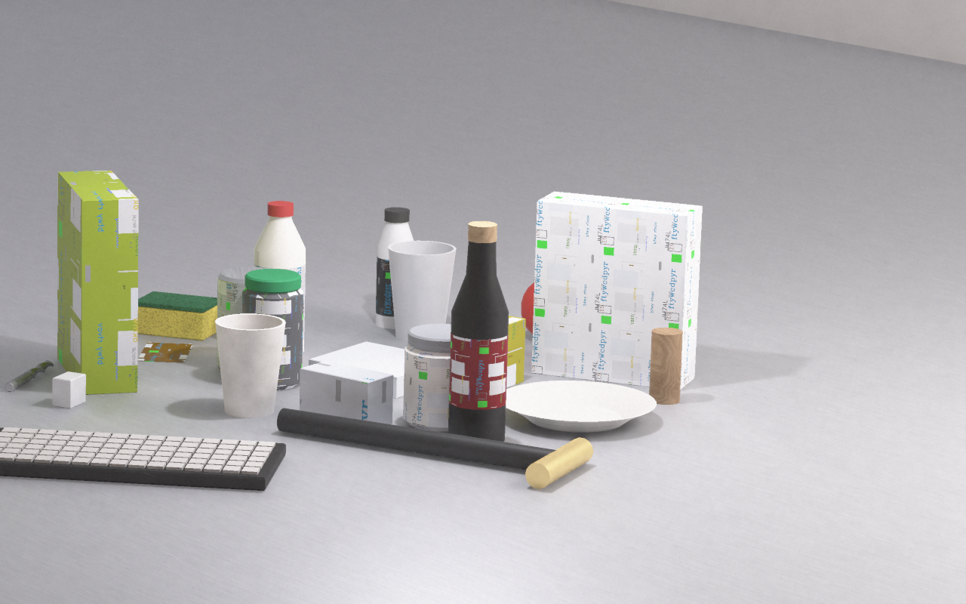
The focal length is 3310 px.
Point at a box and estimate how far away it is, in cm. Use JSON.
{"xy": [613, 285], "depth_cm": 370.3}
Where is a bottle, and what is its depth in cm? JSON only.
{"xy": [479, 343], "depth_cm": 342.8}
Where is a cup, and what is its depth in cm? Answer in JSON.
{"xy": [250, 362], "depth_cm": 351.7}
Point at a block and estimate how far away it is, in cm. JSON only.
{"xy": [69, 389], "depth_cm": 354.8}
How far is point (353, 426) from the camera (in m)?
3.44
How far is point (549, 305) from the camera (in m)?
3.73
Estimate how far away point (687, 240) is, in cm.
366.8
